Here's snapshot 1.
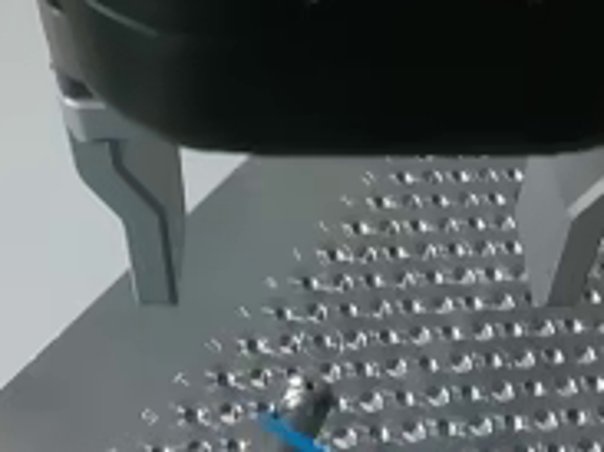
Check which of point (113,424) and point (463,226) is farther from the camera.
Point (463,226).

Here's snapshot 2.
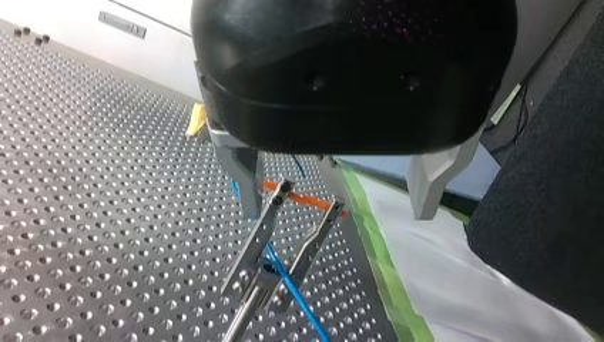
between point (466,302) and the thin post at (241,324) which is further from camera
Point (466,302).

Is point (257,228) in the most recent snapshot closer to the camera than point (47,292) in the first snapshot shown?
Yep.

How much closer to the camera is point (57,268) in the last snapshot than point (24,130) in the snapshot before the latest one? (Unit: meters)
0.150 m.

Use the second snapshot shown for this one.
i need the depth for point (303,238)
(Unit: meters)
0.502 m.

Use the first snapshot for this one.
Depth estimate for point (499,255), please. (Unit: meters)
0.454 m.

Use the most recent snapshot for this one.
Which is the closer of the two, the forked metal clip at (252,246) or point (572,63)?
The forked metal clip at (252,246).

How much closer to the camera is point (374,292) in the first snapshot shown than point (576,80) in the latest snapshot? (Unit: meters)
0.344 m.

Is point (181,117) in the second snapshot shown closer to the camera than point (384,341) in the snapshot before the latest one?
Nope.

